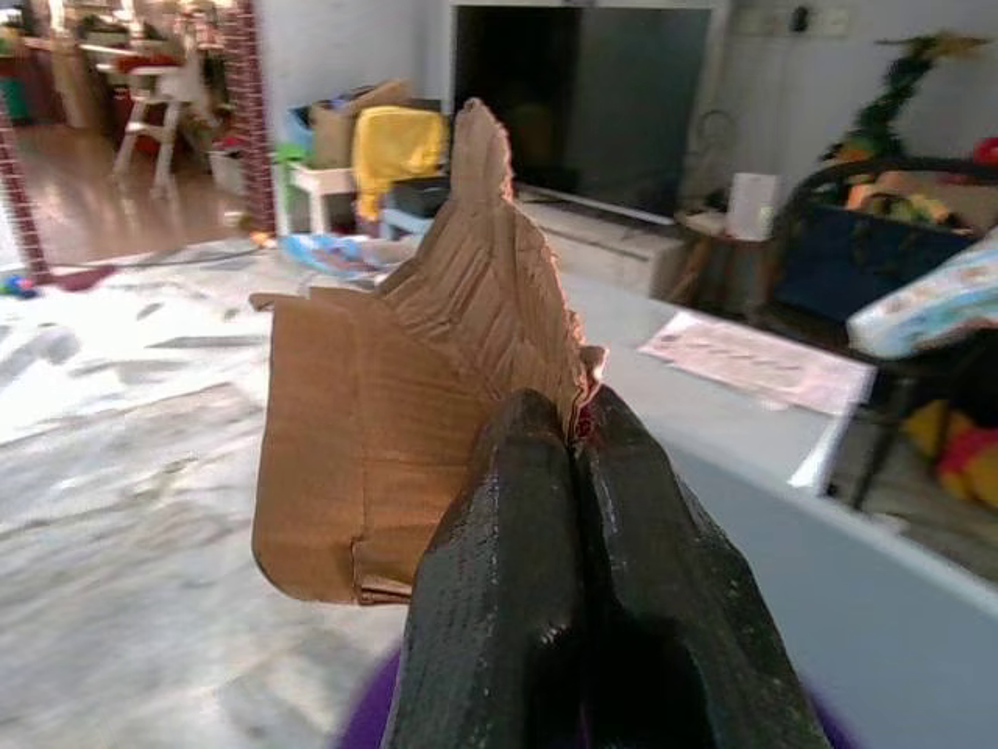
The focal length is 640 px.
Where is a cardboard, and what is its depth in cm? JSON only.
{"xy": [390, 375], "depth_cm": 15.0}
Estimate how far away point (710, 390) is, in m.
0.931
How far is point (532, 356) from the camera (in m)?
0.125
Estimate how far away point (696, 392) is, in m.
0.924
